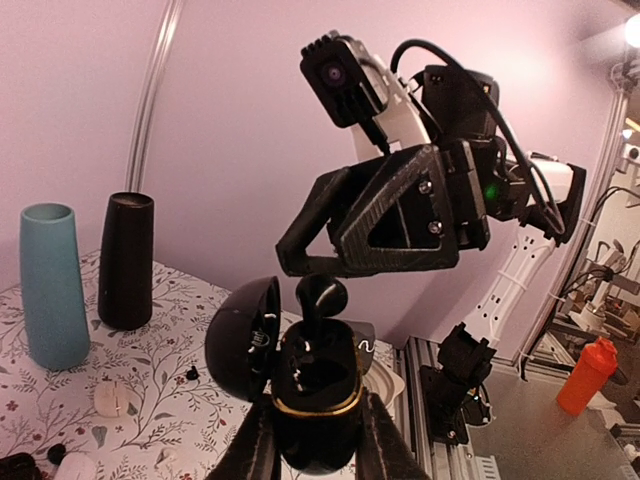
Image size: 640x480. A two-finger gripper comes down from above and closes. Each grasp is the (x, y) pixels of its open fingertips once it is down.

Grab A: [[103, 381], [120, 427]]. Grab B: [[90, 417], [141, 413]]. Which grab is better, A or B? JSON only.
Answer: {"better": "A", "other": "slips"}

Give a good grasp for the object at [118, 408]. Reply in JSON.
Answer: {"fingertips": [[87, 404], [136, 401]]}

